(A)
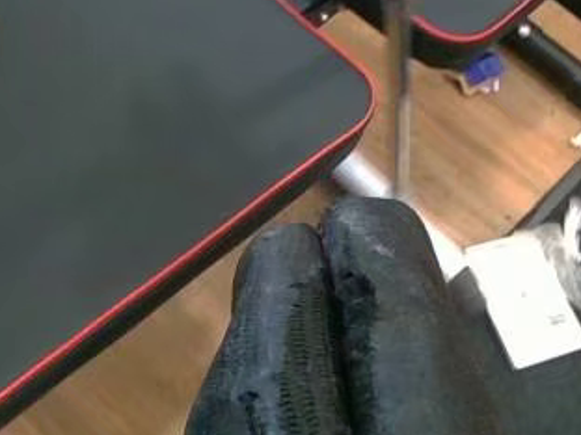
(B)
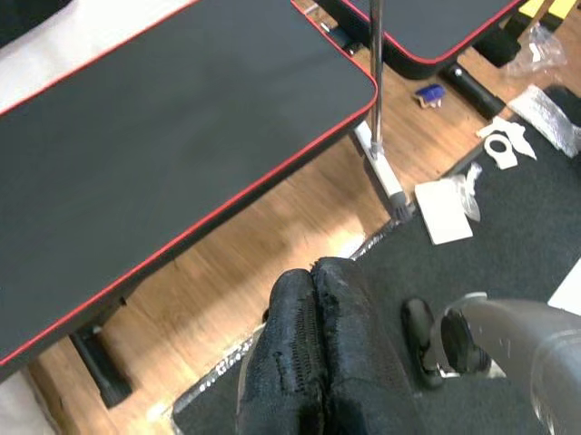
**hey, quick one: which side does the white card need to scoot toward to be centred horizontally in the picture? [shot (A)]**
left

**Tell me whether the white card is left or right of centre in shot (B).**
right

